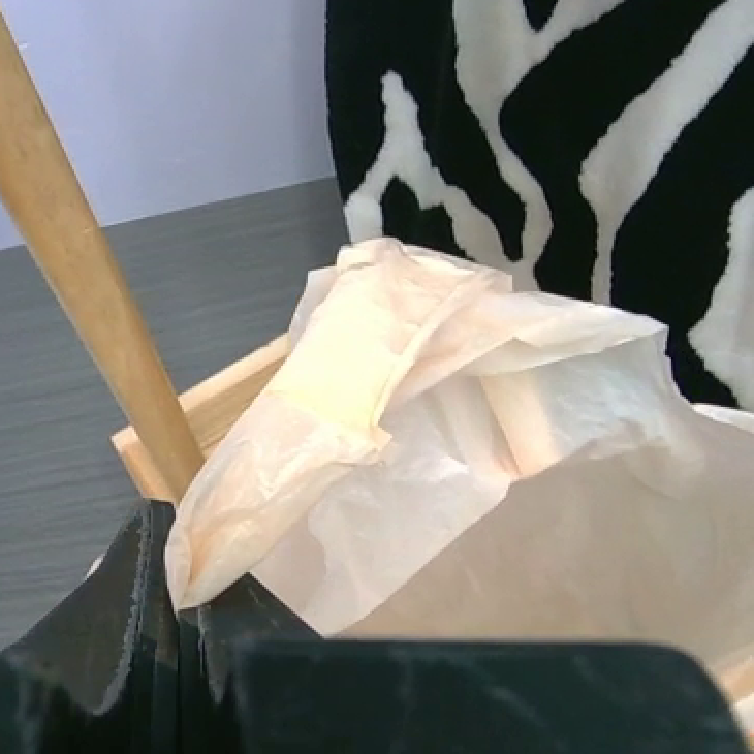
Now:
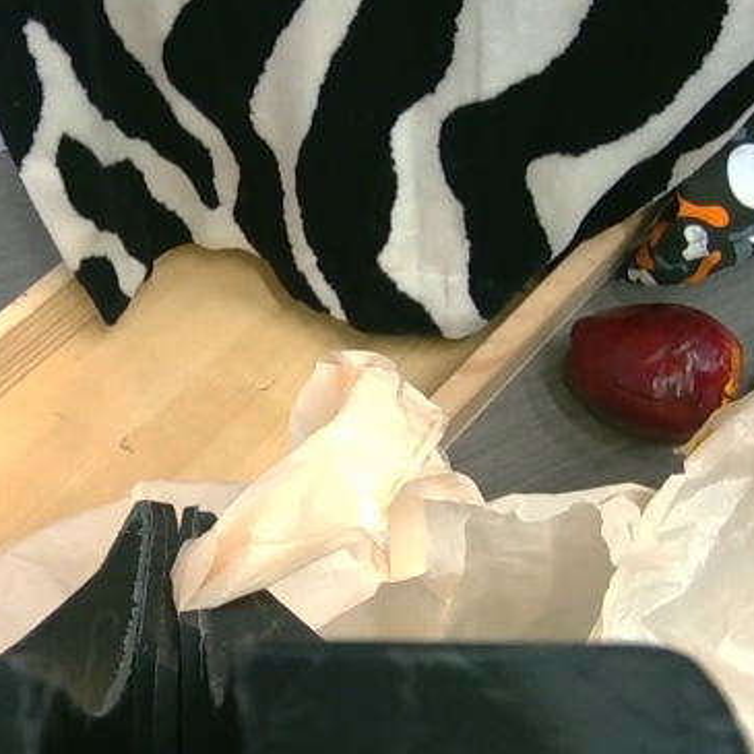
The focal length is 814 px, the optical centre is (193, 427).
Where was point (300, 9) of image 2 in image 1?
[661, 77]
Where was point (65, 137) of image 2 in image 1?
[394, 179]
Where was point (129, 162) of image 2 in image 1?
[442, 207]
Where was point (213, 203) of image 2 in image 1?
[516, 256]
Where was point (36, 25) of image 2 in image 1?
[393, 76]
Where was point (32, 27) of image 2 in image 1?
[389, 78]
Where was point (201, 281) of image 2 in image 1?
hidden
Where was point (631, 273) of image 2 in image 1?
out of view
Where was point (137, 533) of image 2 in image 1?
on the gripper
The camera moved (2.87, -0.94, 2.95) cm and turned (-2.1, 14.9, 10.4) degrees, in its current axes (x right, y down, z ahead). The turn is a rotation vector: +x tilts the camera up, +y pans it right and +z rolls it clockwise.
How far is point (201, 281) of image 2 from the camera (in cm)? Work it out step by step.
Same point in image 1: hidden, so can't triangulate
Depth by eye ≈ 52.8 cm
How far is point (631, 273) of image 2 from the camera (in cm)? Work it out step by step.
Same point in image 1: out of view, so can't triangulate
Depth by eye ≈ 48.0 cm
